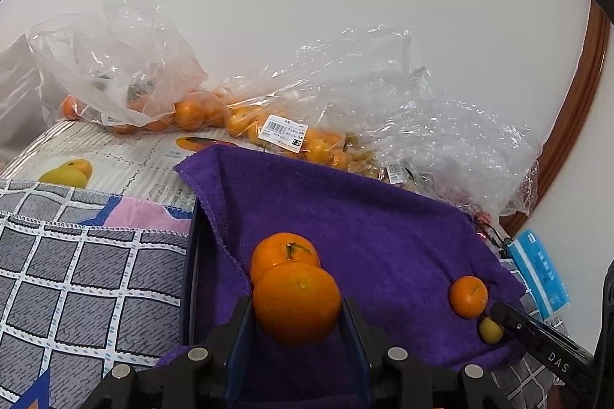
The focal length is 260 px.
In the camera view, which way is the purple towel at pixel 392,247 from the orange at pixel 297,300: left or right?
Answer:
right
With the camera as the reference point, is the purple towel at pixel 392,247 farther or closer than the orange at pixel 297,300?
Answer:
farther
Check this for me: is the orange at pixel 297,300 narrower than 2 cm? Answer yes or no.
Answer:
no
